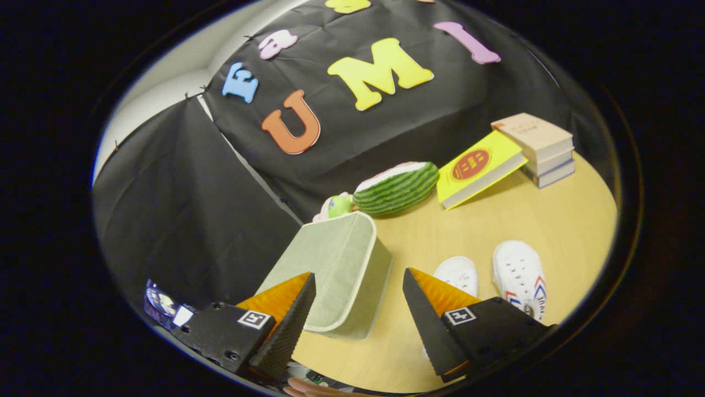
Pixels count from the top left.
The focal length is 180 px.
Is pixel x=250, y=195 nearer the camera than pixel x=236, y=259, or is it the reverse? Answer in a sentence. Comparing how far pixel x=250, y=195 and pixel x=236, y=259 are from the camera, the nearer is pixel x=236, y=259.
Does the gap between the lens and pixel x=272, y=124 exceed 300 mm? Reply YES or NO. YES
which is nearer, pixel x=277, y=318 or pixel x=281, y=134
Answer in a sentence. Of pixel x=277, y=318 and pixel x=281, y=134, the shallower in depth is pixel x=277, y=318.
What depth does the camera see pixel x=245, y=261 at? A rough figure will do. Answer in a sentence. The depth of pixel x=245, y=261 is 803 mm.
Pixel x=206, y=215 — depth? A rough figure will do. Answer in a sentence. The distance from the camera to pixel x=206, y=215 is 694 mm.
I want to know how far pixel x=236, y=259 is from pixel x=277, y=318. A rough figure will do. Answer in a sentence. As the crow flies, pixel x=236, y=259 to pixel x=277, y=318 is 989 mm.
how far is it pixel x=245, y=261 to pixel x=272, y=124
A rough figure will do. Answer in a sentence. The actual distance between pixel x=245, y=261 and pixel x=272, y=124 is close to 856 mm.
